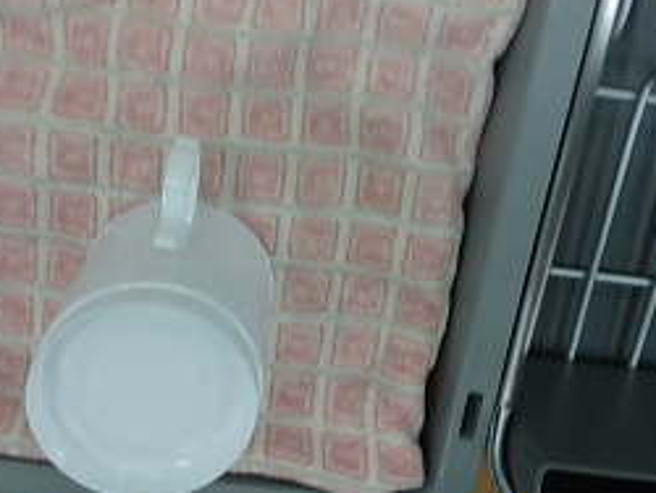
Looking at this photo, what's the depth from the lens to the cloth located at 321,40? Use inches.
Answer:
11.2
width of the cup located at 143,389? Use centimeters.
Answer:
6.6
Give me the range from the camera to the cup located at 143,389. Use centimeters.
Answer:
23.4
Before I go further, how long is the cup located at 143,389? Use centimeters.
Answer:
10.2
